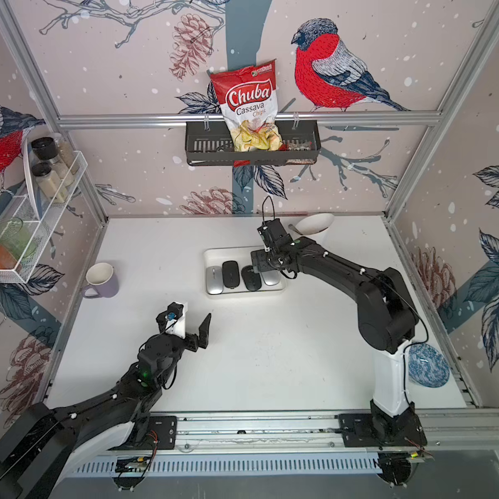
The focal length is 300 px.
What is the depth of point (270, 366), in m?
0.850
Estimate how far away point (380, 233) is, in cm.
118.5
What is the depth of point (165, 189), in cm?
118.0
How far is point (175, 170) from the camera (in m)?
1.120
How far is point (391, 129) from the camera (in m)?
1.024
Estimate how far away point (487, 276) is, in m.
0.811
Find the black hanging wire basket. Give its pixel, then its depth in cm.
(208, 143), 95.0 cm
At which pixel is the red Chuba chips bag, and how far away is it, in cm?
(253, 127), 86.7 cm
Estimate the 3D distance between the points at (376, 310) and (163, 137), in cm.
83.8
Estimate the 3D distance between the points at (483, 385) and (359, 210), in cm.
69.6
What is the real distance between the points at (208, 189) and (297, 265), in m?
0.612
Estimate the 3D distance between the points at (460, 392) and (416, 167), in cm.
71.8
